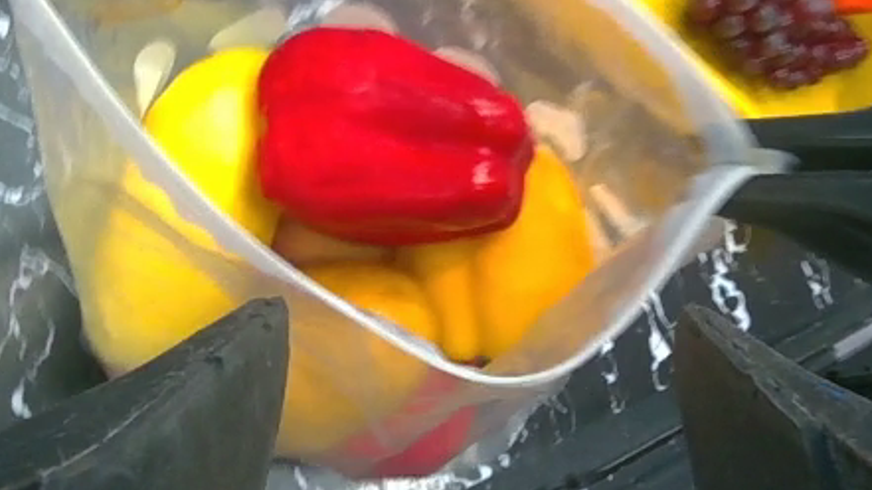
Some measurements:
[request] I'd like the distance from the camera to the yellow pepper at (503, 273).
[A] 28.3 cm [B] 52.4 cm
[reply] A
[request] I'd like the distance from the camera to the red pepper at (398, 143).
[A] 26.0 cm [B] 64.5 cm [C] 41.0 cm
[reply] A
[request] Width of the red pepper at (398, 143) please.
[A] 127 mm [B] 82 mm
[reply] B
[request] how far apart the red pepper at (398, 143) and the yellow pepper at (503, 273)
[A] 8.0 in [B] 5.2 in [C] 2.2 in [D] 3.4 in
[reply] C
